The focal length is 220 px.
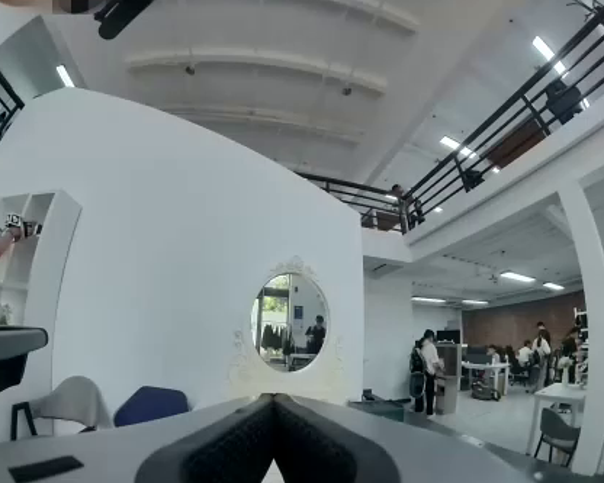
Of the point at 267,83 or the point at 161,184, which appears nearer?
the point at 161,184

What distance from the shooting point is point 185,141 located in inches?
56.56

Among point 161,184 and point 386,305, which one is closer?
point 161,184

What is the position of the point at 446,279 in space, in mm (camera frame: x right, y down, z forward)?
(3354, 744, 4631)

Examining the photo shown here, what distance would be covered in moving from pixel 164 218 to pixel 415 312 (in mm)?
5551

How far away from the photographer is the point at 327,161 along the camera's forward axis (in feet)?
19.96

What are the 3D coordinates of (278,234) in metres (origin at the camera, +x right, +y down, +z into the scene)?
(-0.143, -0.046, 1.331)

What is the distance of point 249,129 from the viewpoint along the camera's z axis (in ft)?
17.04

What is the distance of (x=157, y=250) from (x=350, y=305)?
1.20m

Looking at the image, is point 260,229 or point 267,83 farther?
point 267,83

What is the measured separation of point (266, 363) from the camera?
1.03 metres

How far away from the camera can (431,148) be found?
4949 mm

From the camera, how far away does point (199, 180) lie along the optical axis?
4.394 feet

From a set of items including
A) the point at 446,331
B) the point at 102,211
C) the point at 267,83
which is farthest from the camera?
the point at 446,331

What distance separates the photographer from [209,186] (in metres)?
1.34

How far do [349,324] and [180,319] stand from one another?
0.97 metres

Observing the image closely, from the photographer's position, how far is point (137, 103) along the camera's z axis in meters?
1.49

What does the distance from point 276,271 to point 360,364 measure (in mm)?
751

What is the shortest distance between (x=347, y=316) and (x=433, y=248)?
99.02 inches

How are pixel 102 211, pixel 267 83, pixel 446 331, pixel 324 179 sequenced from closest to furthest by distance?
pixel 102 211 < pixel 324 179 < pixel 267 83 < pixel 446 331

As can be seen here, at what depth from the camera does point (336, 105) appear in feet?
15.39

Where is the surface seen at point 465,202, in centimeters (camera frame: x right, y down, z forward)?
(205.1, -56.1, 252.5)

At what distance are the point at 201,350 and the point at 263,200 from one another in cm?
97.3
